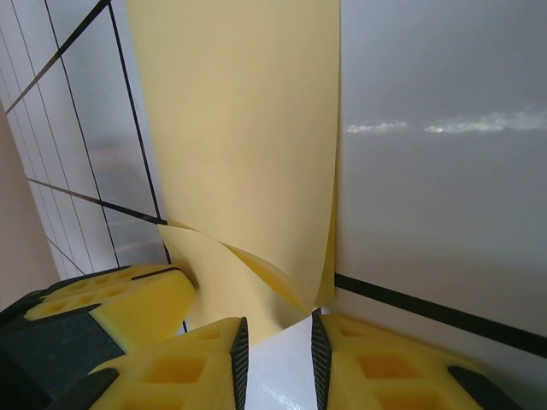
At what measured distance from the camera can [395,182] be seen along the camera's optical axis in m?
0.07

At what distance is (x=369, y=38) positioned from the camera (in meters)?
0.06

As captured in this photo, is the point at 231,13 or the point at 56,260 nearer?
the point at 231,13

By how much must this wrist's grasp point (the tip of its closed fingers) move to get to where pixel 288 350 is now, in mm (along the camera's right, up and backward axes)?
(3, -14, -21)

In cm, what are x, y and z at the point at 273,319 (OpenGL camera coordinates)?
(0.0, -3.7, -11.4)

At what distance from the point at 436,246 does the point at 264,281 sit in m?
0.06

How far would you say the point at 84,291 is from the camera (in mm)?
150

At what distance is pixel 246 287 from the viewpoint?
0.12 meters

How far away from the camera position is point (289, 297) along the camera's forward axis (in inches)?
4.11

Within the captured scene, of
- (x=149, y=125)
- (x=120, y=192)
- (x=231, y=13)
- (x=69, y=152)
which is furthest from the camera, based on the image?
(x=69, y=152)

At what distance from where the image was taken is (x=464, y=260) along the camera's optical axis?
0.203ft

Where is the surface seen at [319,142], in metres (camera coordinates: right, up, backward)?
(0.011, 0.016, -0.079)

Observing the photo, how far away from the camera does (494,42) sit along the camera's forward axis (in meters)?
0.05

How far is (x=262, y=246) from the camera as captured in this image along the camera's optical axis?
108 mm

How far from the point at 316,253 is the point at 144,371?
0.05 m

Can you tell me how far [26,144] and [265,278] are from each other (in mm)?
471

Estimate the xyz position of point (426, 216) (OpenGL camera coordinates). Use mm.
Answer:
(30, -2, -65)

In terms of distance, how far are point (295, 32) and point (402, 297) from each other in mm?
64

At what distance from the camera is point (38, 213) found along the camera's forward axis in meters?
0.55

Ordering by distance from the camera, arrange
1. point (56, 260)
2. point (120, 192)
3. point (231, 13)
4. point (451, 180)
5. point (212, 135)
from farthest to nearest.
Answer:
point (56, 260), point (120, 192), point (212, 135), point (231, 13), point (451, 180)

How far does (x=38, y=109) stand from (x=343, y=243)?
0.35 metres

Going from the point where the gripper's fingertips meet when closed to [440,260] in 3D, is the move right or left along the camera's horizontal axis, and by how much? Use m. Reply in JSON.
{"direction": "right", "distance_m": 0.031}

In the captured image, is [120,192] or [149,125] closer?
[149,125]

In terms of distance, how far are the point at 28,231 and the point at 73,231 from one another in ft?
0.97

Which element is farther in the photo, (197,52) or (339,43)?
(197,52)

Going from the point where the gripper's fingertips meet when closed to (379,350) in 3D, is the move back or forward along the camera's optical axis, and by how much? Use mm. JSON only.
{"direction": "back", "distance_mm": 23}

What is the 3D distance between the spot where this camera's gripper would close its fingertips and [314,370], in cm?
1.7
